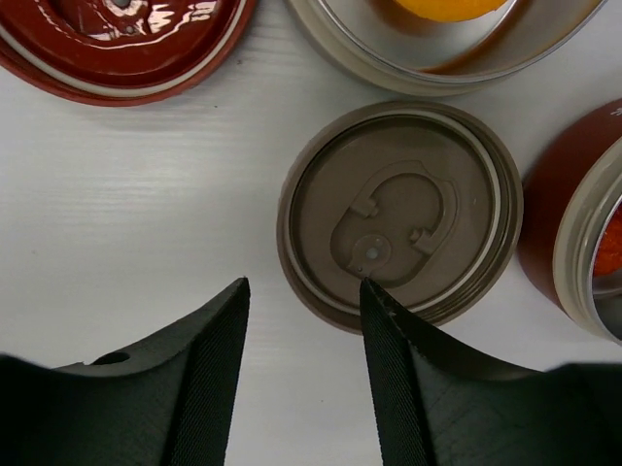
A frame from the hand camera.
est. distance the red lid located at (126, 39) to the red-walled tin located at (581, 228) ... 197 mm
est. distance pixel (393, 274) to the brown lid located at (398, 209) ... 34 mm
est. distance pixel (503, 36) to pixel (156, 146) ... 153 mm
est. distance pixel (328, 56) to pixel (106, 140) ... 103 mm
